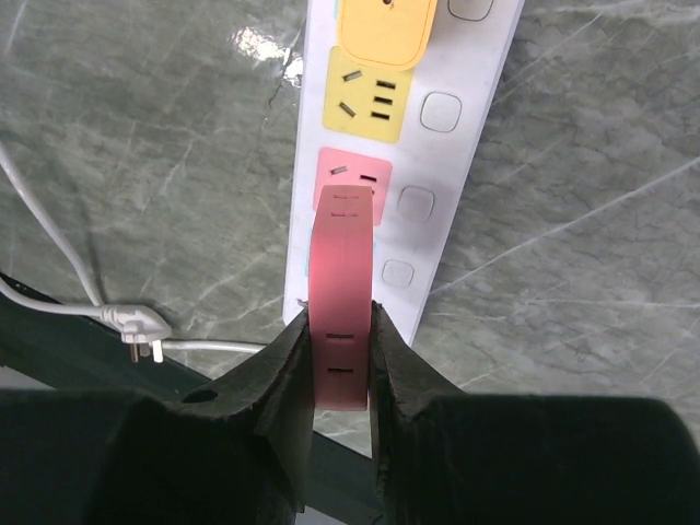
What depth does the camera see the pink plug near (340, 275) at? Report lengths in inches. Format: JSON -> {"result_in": 4.5}
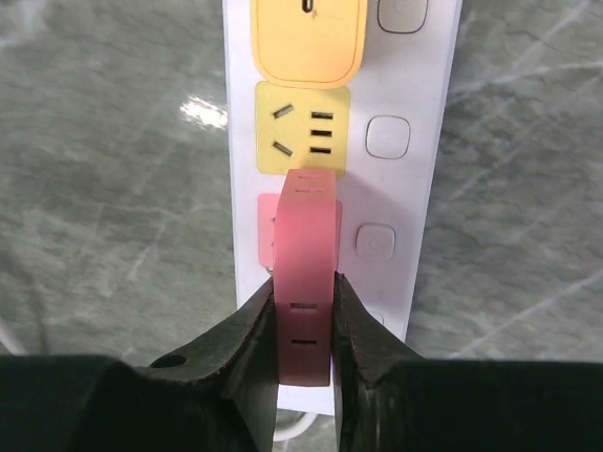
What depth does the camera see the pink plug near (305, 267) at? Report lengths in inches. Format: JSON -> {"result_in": 4.4}
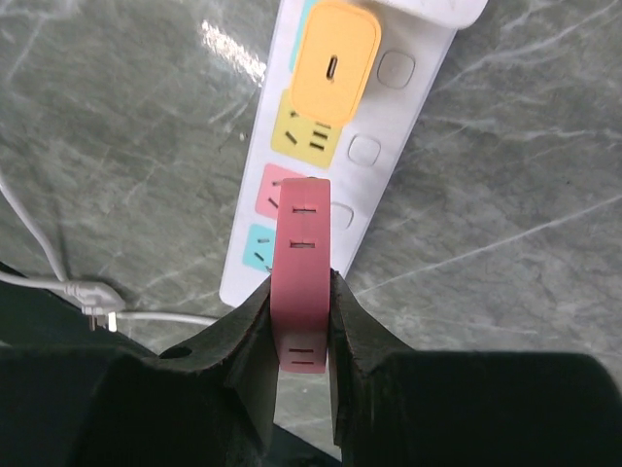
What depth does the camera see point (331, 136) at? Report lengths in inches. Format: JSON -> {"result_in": 7.7}
